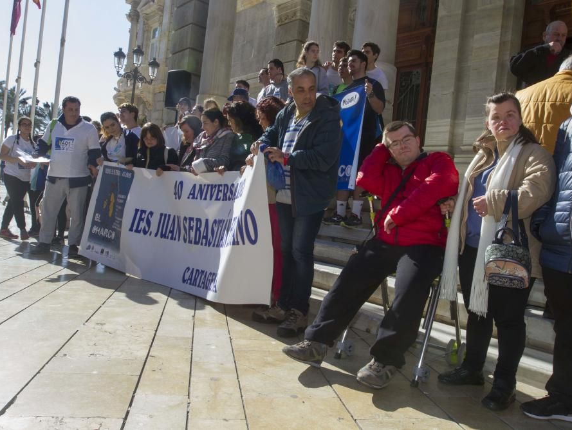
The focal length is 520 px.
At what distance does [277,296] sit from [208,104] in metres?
2.82

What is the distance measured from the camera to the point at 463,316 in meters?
4.08

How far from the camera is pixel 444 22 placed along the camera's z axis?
872 cm

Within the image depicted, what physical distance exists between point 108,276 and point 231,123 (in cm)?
230

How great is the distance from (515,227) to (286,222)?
1993 millimetres

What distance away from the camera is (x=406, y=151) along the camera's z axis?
140 inches

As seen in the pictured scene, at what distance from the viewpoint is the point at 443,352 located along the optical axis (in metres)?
3.86

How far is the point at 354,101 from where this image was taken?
582 cm

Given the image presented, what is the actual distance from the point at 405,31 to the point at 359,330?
7.49m

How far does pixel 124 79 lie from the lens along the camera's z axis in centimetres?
3425

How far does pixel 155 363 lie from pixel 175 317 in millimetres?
1147

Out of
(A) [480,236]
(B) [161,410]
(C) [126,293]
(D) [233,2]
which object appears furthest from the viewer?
(D) [233,2]

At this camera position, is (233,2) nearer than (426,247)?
No

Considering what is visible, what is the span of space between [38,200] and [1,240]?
0.93 meters

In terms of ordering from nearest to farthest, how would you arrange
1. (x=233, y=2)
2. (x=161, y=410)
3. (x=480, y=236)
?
(x=161, y=410) → (x=480, y=236) → (x=233, y=2)

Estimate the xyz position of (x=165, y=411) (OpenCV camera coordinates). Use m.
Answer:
(-0.59, 0.96, 2.53)

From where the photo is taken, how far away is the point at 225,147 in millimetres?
5268

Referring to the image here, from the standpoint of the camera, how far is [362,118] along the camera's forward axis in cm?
578

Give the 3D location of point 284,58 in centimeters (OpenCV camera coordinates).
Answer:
(-4, -375, 1237)

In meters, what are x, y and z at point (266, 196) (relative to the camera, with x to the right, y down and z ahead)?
(-0.17, -0.15, 4.37)

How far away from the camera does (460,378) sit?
129 inches

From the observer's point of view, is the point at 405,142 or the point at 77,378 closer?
the point at 77,378

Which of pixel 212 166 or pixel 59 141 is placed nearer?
pixel 212 166
